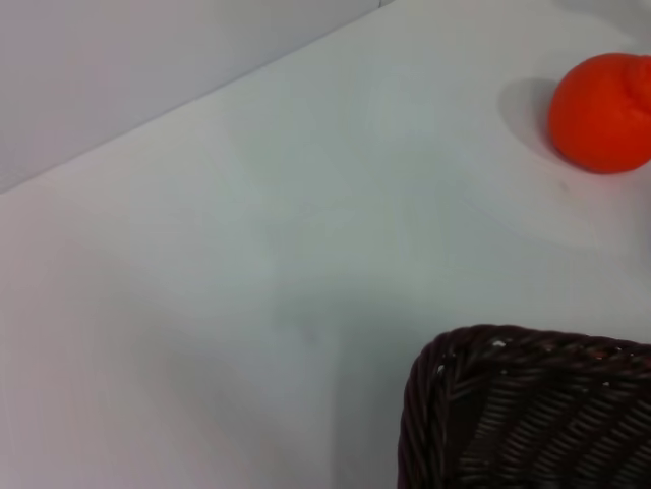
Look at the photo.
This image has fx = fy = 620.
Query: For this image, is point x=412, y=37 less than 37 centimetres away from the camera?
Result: No.
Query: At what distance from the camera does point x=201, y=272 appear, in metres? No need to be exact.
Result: About 0.39 metres from the camera.
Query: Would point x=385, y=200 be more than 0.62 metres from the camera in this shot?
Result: No.
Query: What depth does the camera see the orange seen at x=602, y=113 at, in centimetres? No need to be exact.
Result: Estimated at 42 centimetres.
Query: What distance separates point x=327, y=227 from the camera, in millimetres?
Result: 413 millimetres, roughly.
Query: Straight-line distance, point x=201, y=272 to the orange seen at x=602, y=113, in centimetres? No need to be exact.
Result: About 29 centimetres.
